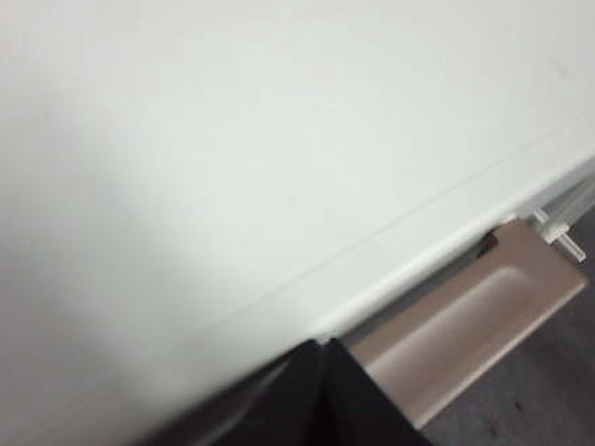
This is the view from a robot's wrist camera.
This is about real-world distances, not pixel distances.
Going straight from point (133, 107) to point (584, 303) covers 35.9 centimeters.
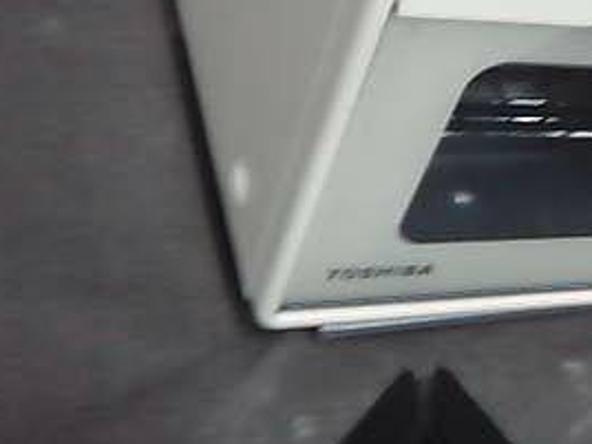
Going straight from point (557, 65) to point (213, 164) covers 20.0 centimeters.
